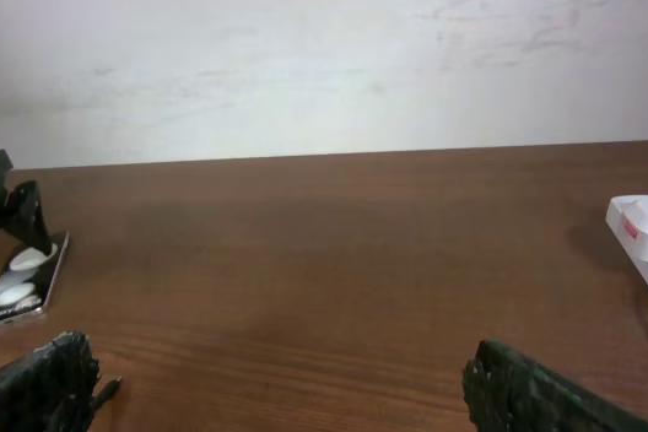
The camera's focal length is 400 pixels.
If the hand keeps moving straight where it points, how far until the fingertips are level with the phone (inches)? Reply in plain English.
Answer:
Counting only the direction the gripper points, the phone is ahead of the jaw tips by 10.5 in.
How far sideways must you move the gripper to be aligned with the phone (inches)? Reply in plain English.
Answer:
The horizontal offset in the image from the tool tip to the phone is 11.3 in to the left.
